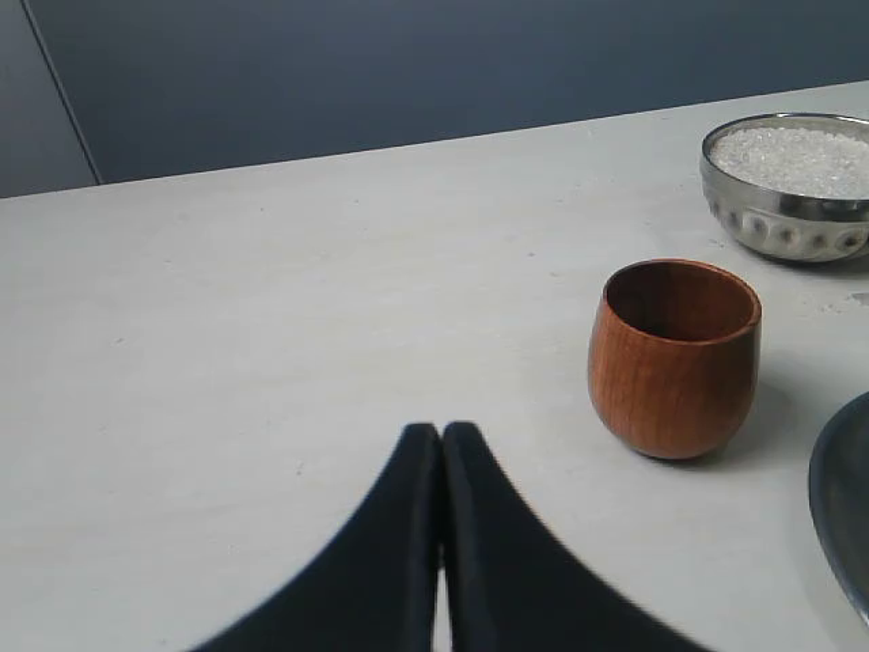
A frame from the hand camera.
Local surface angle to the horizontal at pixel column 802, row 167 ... 1°
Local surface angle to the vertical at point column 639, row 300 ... 1°
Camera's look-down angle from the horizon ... 37°
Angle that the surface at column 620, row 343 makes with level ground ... 85°
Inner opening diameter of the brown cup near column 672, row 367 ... 64 millimeters
